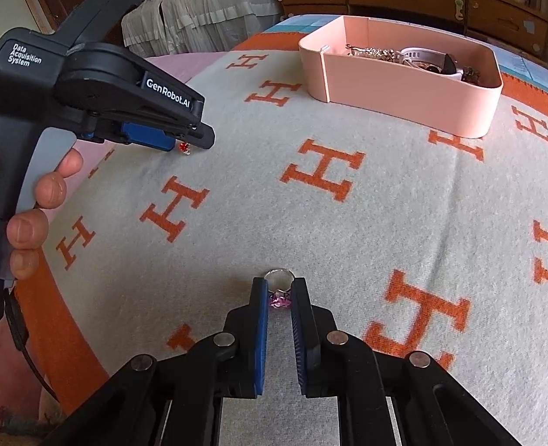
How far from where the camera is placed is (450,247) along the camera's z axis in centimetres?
12.2

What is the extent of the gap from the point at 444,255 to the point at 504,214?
2.27 inches

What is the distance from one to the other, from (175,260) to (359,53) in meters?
0.275

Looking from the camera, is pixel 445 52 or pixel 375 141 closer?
pixel 375 141

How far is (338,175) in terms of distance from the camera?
0.167m

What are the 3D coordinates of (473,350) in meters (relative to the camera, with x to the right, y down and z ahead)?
(0.095, 0.061, 0.091)

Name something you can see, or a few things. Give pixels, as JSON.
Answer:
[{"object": "pink ring", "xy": [280, 288]}]

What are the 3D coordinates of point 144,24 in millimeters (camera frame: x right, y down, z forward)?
(-967, -1474, 1409)

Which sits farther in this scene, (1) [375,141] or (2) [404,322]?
(1) [375,141]

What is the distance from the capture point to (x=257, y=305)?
0.323 ft

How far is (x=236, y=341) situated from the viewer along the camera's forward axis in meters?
0.079

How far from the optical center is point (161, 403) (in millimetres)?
61

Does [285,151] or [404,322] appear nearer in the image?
[404,322]

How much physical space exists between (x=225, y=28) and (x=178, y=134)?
141.2cm

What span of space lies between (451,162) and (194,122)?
170 millimetres

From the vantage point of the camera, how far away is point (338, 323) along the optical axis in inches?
4.65

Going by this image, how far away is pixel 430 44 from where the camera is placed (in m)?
0.206

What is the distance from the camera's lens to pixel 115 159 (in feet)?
0.838
